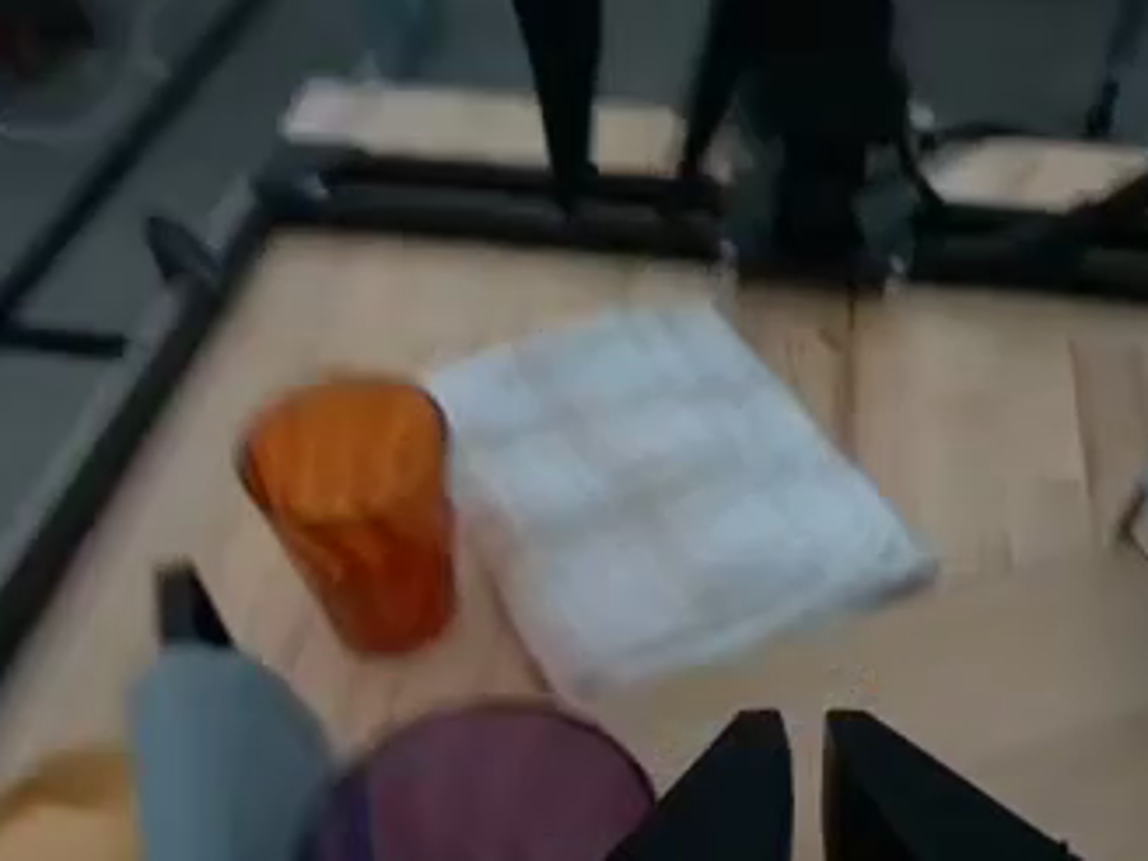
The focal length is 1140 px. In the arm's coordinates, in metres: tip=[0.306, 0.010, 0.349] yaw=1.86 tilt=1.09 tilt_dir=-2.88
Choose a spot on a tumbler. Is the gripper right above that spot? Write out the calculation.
Tumbler: pixel (474, 838)
Going straight down, the gripper lands: below the image
Error right in the image ≈ -0.064 m
Error up in the image ≈ 0.080 m
Image right, in the arm's axes = (cos(yaw), sin(yaw)) = (cos(1.86), sin(1.86)) = (-0.285, 0.958)
Image up, in the arm's axes = (-sin(yaw), cos(yaw)) = (-0.958, -0.285)
Move = error right × image right + error up × image up = -0.064 × (-0.285, 0.958) + 0.080 × (-0.958, -0.285) = (-0.058, -0.084) m
New position = tip + move = (0.306, 0.010) + (-0.058, -0.084) = (0.248, -0.074) m
Distance to move = √((-0.058)² + (-0.084)²) = 0.102 m
Lined up (within 0.02 m)? 0.102 ≥ 0.02, so no
